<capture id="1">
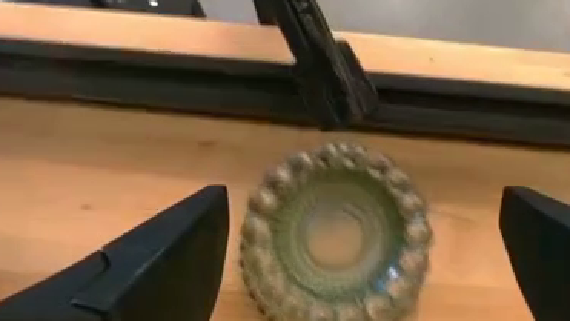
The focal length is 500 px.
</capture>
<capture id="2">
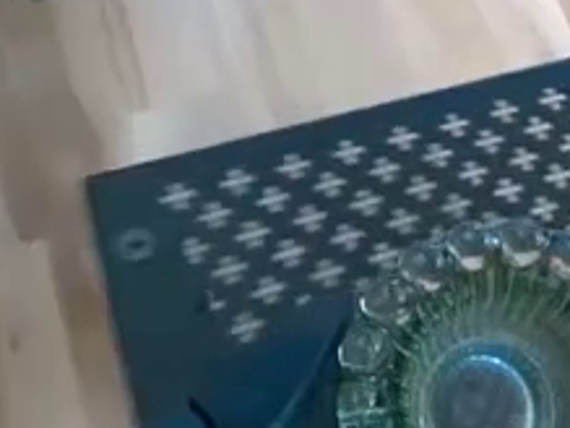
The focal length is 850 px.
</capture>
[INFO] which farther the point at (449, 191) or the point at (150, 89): point at (150, 89)
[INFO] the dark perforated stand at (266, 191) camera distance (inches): 9.3
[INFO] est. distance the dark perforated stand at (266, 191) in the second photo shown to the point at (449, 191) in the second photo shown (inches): 2.0
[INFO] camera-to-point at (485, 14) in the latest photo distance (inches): 16.4
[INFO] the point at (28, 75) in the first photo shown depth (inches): 8.1
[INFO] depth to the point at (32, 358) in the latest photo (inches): 14.1
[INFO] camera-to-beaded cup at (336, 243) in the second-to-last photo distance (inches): 7.2
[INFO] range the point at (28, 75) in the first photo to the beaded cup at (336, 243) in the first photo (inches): 5.5
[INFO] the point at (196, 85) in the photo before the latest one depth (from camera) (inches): 7.8
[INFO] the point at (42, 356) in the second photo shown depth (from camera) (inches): 14.1
